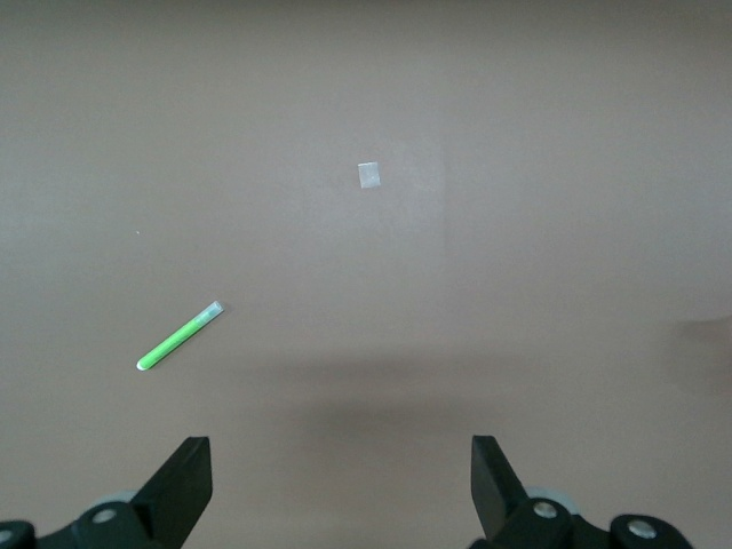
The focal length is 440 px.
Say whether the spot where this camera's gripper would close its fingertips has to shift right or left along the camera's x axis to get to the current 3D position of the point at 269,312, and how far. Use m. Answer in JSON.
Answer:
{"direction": "left", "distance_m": 0.117}

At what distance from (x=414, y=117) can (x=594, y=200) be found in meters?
0.243

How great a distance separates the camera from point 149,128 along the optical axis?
1.835ft

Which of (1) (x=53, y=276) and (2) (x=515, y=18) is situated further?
(1) (x=53, y=276)

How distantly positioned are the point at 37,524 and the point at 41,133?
1.696 ft

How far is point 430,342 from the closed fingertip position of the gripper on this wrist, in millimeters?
402

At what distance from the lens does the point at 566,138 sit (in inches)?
21.20

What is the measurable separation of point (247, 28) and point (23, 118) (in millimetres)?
312

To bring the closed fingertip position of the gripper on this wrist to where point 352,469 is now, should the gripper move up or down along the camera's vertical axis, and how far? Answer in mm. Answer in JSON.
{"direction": "down", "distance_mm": 182}

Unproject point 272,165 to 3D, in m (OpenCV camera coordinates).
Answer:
(-0.121, -0.143, 0.555)

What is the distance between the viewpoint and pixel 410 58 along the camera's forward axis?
0.542m

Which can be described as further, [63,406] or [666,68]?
[63,406]

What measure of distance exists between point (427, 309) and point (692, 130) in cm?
38.6

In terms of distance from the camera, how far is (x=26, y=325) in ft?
1.897

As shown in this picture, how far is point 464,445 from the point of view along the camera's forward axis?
1.837 ft

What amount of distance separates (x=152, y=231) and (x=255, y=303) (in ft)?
0.531

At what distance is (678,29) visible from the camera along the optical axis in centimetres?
52.7

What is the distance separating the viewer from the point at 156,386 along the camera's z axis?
574mm

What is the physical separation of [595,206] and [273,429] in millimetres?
491

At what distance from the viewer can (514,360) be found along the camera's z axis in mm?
553

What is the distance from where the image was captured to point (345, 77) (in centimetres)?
54.7

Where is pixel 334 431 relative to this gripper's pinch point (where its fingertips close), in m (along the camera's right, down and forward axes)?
(-0.034, 0.133, 0.402)

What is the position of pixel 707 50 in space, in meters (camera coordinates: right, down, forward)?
(0.404, -0.273, 0.527)

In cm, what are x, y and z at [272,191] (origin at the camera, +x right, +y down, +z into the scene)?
(-12.2, -11.1, 55.7)

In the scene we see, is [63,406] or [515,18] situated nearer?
[515,18]
